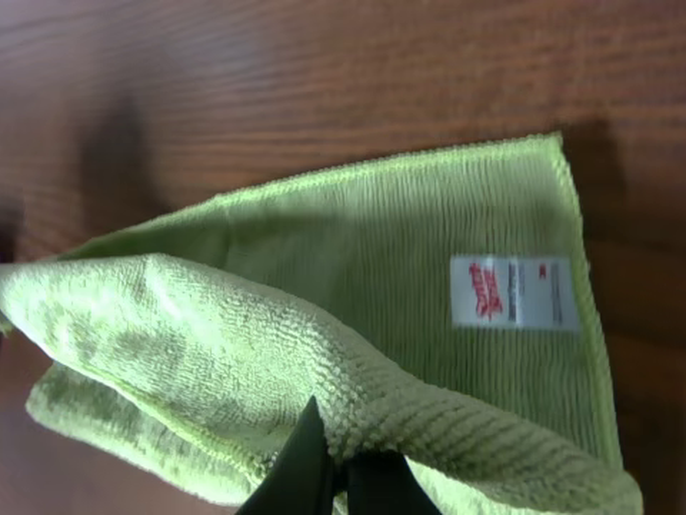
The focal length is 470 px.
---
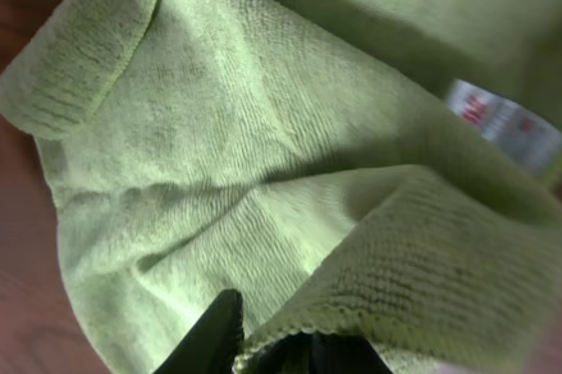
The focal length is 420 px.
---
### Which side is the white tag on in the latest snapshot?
Right.

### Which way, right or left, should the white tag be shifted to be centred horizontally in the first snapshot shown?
Left.

